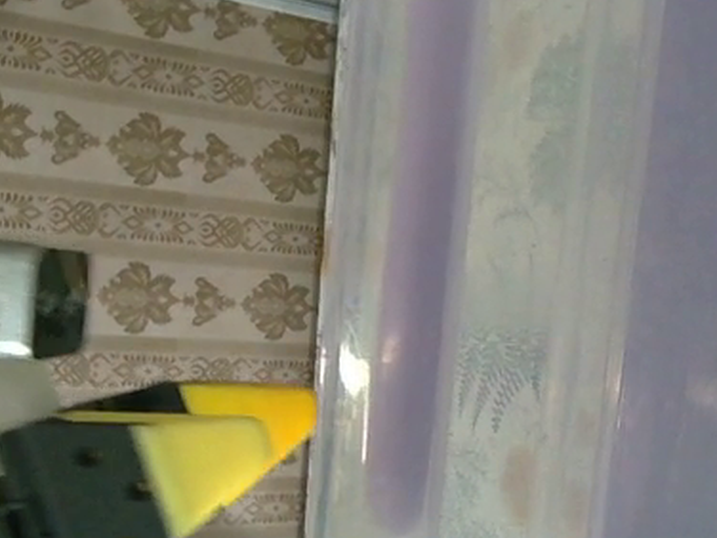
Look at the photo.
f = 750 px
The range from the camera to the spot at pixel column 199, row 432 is 22.1 cm.
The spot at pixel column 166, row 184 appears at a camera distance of 73.6 cm.
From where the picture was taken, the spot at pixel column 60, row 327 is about 28.5 cm away.
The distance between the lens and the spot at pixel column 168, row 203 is 73.7 cm.
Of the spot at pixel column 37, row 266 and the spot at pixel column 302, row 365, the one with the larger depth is the spot at pixel column 302, row 365.
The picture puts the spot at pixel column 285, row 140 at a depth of 77.7 cm.
